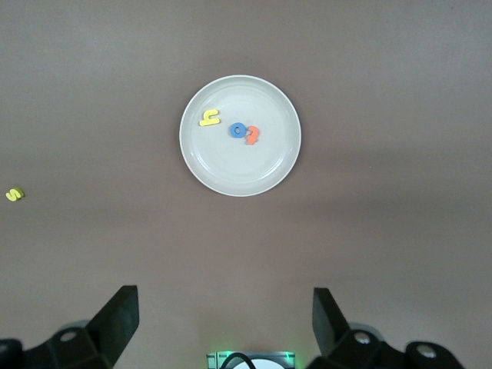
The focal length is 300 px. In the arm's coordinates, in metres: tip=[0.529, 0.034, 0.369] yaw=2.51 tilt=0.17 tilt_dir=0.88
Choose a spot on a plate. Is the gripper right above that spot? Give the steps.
Plate: at (233, 167)
Where the gripper would land: (241, 159)
Error right in the picture: about -0.014 m
Error up in the picture: about -0.013 m
Picture right, in the arm's axes = (cos(yaw), sin(yaw)) = (cos(2.51), sin(2.51)) = (-0.807, 0.590)
Picture up, in the arm's axes = (-sin(yaw), cos(yaw)) = (-0.590, -0.807)
Move = error right * picture right + error up * picture up = -0.014 * (-0.807, 0.590) + (-0.013) * (-0.590, -0.807) = (0.019, 0.002) m
New position = tip + move = (0.529, 0.034) + (0.019, 0.002) = (0.548, 0.036) m
Length of the move = sqrt(0.019^2 + 0.002^2) = 0.019 m
Lined up (within 0.02 m)? 0.019 < 0.02, so yes
